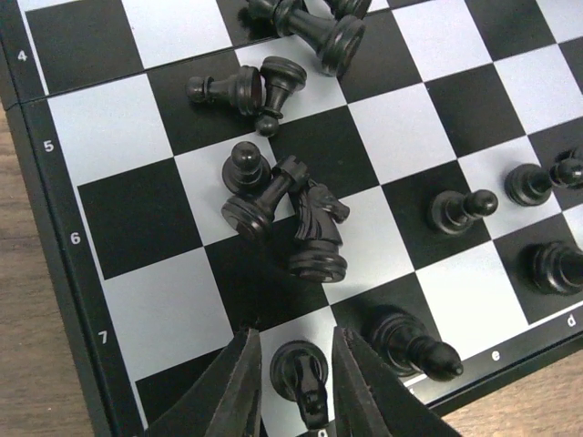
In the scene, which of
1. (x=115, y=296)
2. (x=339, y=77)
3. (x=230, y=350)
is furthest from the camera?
(x=339, y=77)

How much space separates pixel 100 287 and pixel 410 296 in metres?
0.099

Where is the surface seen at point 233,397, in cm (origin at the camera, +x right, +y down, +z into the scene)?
(-1.1, 3.1, 6.2)

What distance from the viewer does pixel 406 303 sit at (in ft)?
0.389

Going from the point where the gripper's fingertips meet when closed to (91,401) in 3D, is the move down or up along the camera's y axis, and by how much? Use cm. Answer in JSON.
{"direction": "down", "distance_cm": 1.8}

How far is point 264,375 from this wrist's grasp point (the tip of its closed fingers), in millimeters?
22

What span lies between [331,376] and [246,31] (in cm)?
12.2

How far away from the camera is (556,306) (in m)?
0.125

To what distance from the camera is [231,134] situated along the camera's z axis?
0.121 m

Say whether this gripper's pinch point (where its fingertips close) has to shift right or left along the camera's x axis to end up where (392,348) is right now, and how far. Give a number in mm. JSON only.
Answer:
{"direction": "right", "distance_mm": 28}

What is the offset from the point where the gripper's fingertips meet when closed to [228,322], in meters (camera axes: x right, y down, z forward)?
(-0.021, -0.003, 0.016)

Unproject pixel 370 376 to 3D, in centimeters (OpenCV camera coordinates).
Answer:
(1.4, 2.9, 6.6)

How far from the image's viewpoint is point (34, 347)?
0.388 feet

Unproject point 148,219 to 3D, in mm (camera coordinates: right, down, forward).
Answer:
(-47, -1, 114)

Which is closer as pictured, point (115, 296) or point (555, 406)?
point (115, 296)

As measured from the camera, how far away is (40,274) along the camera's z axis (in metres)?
0.122

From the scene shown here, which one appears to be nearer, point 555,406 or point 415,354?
point 415,354

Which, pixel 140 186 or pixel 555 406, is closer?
pixel 140 186

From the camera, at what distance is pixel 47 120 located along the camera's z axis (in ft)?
0.378

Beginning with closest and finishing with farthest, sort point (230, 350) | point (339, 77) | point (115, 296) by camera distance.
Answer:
point (230, 350)
point (115, 296)
point (339, 77)

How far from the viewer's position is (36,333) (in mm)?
119

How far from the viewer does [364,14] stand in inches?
5.06

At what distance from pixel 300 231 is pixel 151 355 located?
5.8 centimetres

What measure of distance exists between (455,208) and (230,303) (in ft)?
0.256

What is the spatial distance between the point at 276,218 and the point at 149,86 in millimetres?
63

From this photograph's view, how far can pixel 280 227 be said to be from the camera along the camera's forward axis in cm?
11.8

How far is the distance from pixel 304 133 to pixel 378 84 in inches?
1.36
